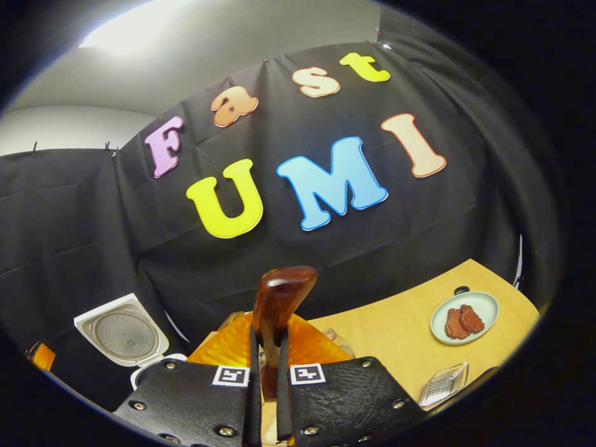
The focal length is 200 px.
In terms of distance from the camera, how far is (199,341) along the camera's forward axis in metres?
0.921

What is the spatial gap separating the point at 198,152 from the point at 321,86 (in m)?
0.658

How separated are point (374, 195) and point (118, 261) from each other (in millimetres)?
1482

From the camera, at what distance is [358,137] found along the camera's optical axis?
0.683 m

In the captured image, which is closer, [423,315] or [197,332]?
[423,315]

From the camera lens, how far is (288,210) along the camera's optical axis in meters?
0.767

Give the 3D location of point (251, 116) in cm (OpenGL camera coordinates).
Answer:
(-18.2, 52.9, -74.4)

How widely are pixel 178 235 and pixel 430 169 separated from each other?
1.152 m

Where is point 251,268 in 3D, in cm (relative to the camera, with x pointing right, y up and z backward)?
(-19.0, -21.4, -81.5)

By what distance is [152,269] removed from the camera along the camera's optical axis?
2.964ft

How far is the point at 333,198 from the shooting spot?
2.387 feet

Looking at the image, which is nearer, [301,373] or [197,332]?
[301,373]

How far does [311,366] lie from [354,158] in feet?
2.445

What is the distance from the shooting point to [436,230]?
24.79 inches

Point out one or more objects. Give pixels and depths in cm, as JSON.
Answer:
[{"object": "wooden spoon", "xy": [278, 305], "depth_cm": 8.5}, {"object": "bench", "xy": [397, 329], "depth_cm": 45.9}]

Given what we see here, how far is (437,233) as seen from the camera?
2.063 ft

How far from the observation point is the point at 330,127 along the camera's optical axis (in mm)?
702
